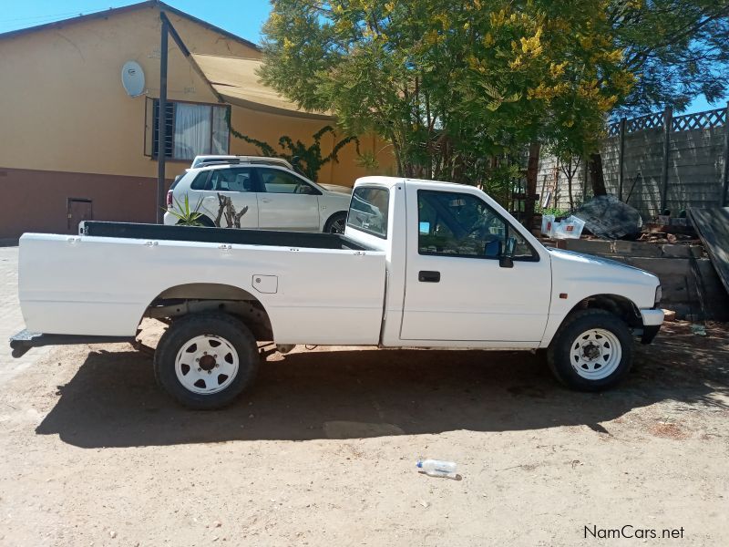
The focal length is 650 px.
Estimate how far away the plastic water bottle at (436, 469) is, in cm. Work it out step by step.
Edge pixels: (415, 465), (457, 470)
Physical span: about 27.8 cm
Span in the image = sqrt((457 - 415)^2 + (470 - 465)^2) = 42 px
Distance from the camera = focal length * physical span / span in the image = 650 * 27.8 / 42 = 430.2 cm
